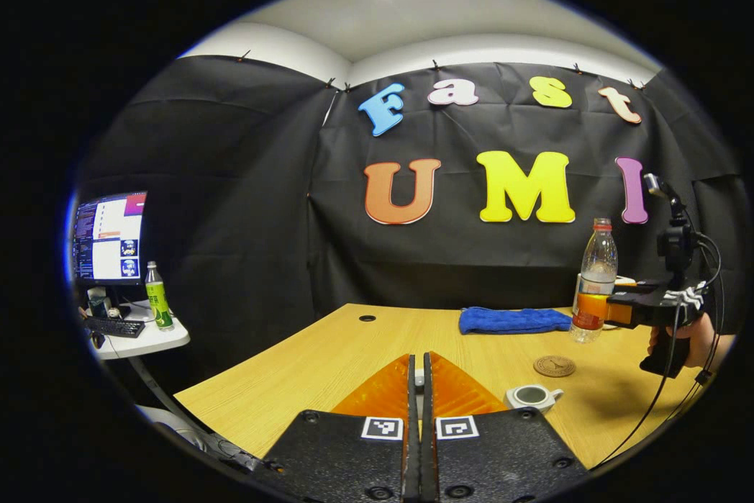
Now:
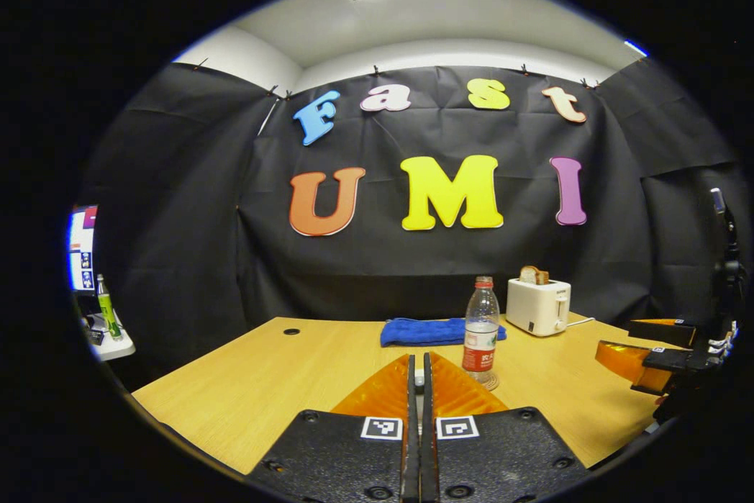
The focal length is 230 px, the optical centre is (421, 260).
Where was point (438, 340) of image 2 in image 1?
[515, 329]
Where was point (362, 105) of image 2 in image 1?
[430, 98]
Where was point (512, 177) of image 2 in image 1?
[582, 174]
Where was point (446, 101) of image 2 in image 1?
[512, 98]
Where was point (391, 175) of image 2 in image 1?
[468, 167]
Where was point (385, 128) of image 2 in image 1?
[457, 121]
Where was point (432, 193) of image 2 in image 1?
[509, 187]
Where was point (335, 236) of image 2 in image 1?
[413, 225]
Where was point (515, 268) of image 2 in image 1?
[585, 263]
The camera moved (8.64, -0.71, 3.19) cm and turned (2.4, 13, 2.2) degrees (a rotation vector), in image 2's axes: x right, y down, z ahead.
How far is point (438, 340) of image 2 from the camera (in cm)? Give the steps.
In image 1: (515, 329)
Lens distortion: too large to triangulate
Estimated depth: about 54.9 cm
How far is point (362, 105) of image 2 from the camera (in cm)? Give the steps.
In image 1: (430, 98)
Lens distortion: too large to triangulate
Estimated depth: about 78.5 cm
